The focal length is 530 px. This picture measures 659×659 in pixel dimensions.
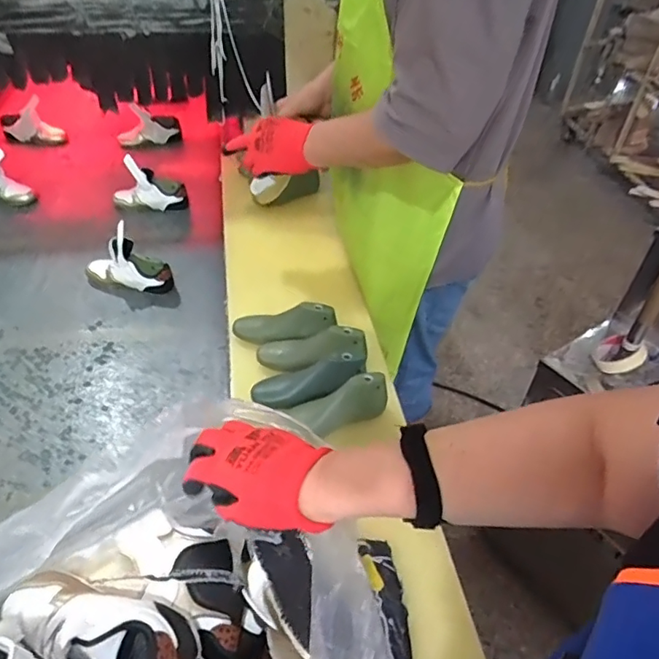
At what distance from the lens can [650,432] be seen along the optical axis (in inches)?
13.44

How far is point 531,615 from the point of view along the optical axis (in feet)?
4.16

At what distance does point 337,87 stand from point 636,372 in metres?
0.75

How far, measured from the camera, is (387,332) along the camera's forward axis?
3.509 ft

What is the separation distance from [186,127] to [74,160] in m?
0.35

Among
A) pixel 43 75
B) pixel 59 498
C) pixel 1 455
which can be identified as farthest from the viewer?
pixel 43 75

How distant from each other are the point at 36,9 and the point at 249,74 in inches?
21.21

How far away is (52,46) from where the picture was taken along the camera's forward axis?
1393 mm

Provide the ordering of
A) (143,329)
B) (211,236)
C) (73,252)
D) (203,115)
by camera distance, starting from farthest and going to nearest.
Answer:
1. (211,236)
2. (203,115)
3. (73,252)
4. (143,329)

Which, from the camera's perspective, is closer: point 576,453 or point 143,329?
point 576,453

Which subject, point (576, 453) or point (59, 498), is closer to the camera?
point (576, 453)

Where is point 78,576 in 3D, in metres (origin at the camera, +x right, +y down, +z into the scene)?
(-0.241, 0.236, 0.495)

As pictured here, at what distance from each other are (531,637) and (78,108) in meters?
1.87

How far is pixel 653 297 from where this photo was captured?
934mm

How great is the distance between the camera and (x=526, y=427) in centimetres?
38.4

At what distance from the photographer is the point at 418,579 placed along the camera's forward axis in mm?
609

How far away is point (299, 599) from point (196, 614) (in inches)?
3.79

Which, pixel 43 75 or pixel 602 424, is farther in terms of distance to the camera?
pixel 43 75

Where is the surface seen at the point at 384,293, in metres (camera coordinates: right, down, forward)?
(0.105, -0.069, 1.031)

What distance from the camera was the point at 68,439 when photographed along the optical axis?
828 millimetres

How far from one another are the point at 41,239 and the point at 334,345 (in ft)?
2.79

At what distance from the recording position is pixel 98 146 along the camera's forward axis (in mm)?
1647

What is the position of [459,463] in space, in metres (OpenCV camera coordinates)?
(0.097, 0.101, 0.397)
